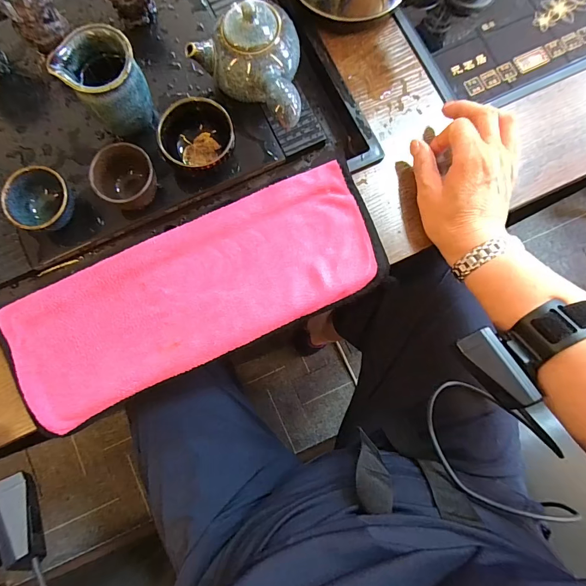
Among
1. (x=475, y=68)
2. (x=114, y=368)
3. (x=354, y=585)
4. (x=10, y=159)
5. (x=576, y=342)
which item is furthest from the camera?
(x=475, y=68)

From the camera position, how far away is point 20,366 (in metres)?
0.30

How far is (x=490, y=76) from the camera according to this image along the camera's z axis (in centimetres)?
41.0

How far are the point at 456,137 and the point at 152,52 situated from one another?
344 millimetres

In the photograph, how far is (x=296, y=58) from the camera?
368mm

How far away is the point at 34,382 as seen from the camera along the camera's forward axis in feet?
0.99

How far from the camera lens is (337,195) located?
1.195ft

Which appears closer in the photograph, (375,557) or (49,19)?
(375,557)

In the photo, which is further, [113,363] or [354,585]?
[113,363]

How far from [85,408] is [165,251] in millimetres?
170

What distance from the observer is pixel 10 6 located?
322mm

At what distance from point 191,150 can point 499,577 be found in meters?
0.41

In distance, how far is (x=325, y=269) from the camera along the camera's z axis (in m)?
0.35

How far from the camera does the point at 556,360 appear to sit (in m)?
0.29

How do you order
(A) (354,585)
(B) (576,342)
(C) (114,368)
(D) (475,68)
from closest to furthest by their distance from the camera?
(A) (354,585)
(B) (576,342)
(C) (114,368)
(D) (475,68)

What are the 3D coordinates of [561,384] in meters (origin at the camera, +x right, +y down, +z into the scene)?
(0.205, 0.072, 0.289)

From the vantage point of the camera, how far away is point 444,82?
1.326ft

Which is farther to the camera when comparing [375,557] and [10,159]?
[10,159]

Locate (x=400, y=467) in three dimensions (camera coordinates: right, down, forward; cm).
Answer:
(10.0, 16.7, 33.5)

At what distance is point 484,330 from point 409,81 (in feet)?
0.92

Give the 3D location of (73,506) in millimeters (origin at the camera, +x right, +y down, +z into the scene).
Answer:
(-511, 495, 731)

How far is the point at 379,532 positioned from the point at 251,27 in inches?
16.85

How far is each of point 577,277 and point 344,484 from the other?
93.6 centimetres
